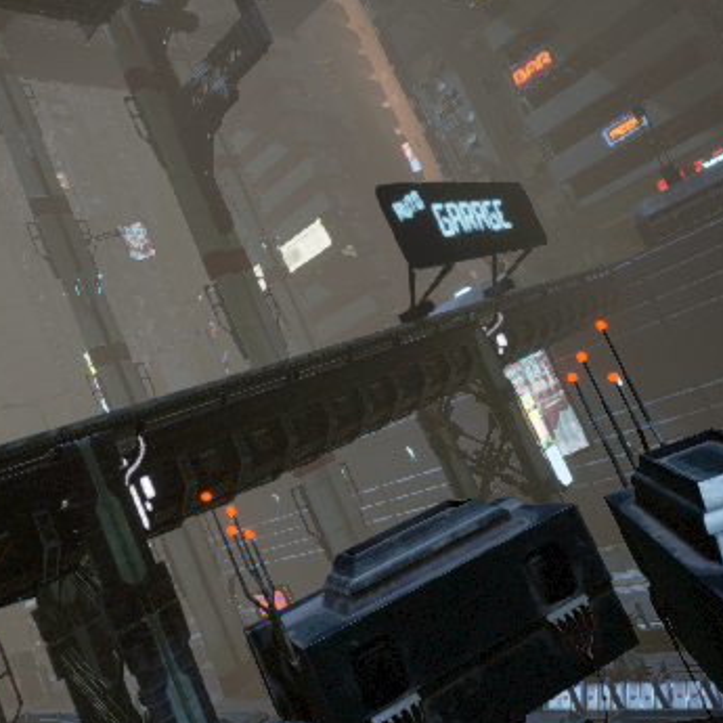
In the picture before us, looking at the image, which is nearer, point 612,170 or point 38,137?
point 38,137

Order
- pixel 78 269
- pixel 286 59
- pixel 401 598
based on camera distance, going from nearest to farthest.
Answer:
pixel 401 598
pixel 78 269
pixel 286 59

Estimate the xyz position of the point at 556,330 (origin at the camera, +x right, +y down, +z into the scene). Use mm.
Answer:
(6840, -1128, 25473)

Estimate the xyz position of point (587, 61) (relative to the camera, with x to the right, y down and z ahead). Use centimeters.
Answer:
(1229, -1674, 3956)

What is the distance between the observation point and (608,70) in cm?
3875

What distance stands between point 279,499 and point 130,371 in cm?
1619

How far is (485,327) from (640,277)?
12.3 meters

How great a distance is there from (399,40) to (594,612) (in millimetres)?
47661

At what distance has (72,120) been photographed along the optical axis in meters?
73.9

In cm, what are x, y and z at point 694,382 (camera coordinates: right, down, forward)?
(1388, 91, 3073)

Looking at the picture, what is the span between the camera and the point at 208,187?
28.4 meters

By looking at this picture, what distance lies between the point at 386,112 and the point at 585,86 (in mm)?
29999

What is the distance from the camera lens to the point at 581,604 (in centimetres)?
570

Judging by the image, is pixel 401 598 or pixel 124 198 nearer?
pixel 401 598

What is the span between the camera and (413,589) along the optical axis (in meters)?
5.26

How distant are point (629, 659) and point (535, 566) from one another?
1796 cm

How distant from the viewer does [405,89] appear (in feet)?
160

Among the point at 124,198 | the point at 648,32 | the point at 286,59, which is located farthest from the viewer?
the point at 124,198

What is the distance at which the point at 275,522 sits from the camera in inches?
1856

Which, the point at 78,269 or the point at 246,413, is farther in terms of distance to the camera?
the point at 78,269

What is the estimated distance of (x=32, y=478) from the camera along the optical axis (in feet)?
29.4

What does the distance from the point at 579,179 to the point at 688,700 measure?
98.2ft

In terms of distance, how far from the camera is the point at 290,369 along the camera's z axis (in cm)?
1478
